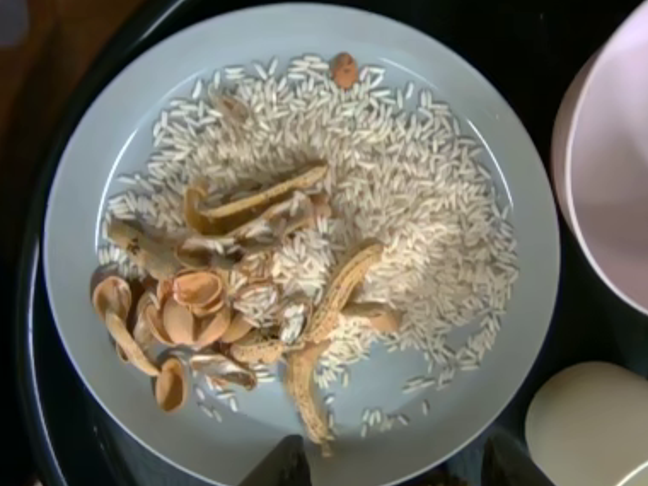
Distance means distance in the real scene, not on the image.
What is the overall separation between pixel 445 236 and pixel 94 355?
14.0 cm

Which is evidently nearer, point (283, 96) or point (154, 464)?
point (283, 96)

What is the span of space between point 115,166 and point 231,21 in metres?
0.068

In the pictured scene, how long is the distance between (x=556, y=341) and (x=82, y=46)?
0.220 metres

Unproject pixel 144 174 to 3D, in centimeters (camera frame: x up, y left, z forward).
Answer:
(2.5, 6.6, 21.7)

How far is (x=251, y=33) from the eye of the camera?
19.6cm

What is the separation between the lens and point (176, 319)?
0.699 feet

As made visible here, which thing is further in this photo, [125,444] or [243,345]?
[125,444]

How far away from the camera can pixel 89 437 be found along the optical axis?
24.1cm

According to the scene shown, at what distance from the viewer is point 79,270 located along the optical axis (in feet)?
0.705

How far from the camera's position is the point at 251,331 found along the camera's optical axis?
0.213m

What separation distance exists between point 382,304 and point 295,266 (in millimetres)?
37

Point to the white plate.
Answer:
(442, 423)

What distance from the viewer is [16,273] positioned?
0.690ft

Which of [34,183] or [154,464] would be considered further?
[154,464]

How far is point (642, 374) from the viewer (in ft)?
0.760

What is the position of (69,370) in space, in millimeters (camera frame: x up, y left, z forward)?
(-51, 99, 231)

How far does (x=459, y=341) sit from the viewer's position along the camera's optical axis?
9.01 inches
